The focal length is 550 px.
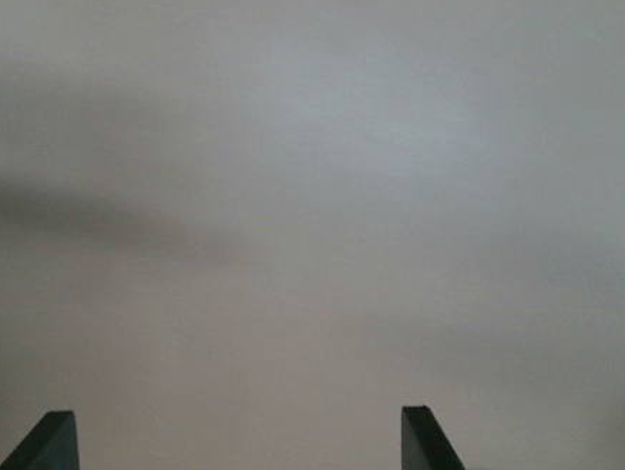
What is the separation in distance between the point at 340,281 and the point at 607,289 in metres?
0.231

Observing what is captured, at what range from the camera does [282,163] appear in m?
0.396

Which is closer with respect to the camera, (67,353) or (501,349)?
(67,353)

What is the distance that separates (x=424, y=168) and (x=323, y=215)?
0.084 meters

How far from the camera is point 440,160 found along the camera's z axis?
420mm

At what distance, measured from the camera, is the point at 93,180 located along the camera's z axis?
37.2cm

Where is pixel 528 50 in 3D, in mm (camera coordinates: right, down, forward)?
(161, -138, 414)

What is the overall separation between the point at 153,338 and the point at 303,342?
0.115 metres

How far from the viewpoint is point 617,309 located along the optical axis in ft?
1.589

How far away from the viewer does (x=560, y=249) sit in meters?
0.459

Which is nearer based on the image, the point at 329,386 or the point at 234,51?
the point at 234,51

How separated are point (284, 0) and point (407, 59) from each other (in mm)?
98

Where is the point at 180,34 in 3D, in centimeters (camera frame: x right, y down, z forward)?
(-9.0, -13.5, 36.2)

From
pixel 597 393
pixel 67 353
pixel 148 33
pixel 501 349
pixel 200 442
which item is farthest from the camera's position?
pixel 597 393

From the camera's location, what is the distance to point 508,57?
0.412 meters

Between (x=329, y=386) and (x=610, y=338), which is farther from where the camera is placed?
(x=610, y=338)

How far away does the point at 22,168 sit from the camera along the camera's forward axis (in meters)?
0.361

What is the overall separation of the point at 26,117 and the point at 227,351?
0.722ft

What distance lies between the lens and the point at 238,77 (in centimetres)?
37.6

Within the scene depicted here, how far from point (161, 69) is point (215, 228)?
0.117m

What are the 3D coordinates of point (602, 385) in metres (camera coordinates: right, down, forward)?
(0.253, 0.131, 0.500)

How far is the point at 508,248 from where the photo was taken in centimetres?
44.9

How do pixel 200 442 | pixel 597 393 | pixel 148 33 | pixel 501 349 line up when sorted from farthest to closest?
pixel 597 393
pixel 501 349
pixel 200 442
pixel 148 33
